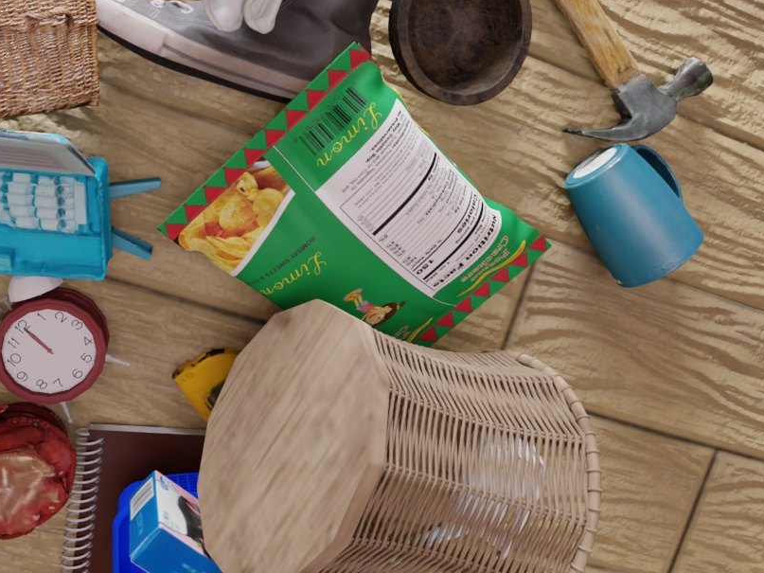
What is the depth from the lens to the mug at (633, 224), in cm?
75.2
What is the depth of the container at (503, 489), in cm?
73.7
